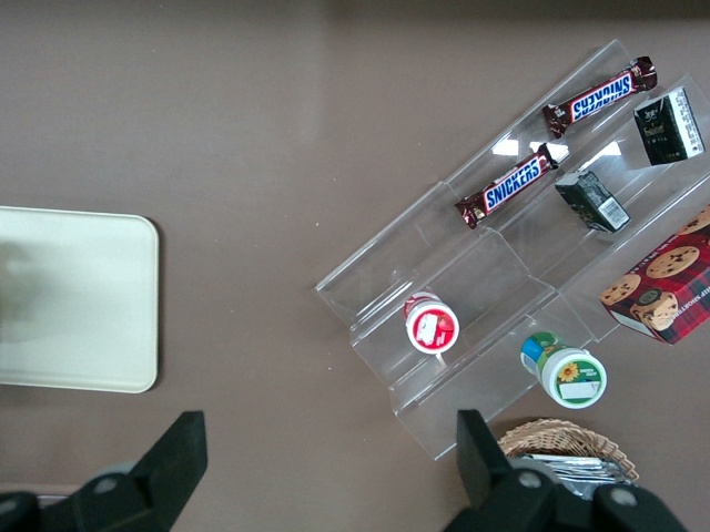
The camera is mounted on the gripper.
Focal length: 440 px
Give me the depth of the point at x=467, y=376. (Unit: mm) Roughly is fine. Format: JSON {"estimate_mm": 525}
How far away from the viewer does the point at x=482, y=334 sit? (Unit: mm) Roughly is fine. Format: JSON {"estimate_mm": 599}
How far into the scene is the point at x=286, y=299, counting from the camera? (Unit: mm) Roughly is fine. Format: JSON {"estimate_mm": 622}
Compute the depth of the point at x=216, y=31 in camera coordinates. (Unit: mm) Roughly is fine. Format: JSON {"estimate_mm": 583}
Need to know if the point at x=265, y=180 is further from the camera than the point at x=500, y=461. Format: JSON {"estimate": true}
